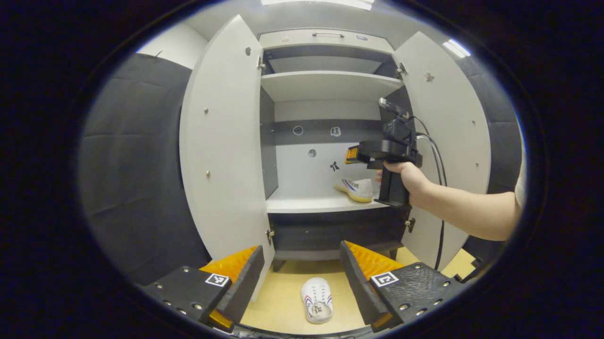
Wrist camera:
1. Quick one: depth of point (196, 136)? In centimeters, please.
15.5
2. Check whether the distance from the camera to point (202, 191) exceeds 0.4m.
no
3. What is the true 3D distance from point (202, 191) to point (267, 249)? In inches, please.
13.2
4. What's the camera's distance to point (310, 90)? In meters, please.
0.503
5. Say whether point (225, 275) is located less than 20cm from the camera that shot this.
yes
